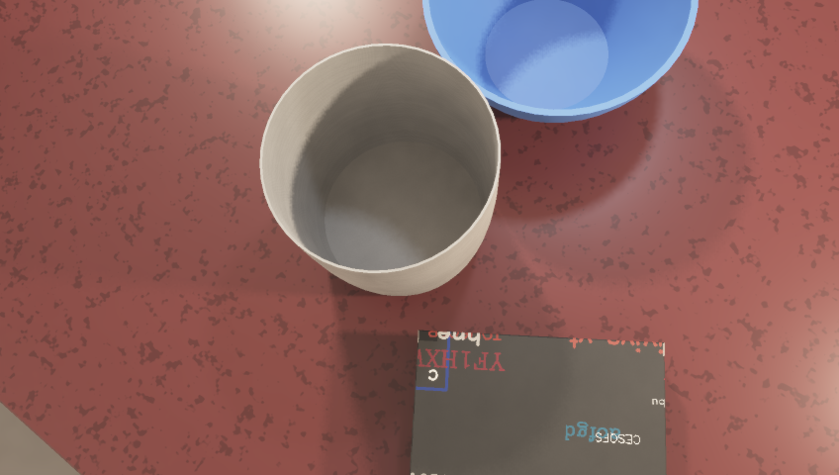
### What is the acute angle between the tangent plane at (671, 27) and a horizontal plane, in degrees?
71°

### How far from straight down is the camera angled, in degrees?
14°

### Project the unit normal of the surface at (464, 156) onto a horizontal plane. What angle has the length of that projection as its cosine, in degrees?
8°

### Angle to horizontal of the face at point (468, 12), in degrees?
63°

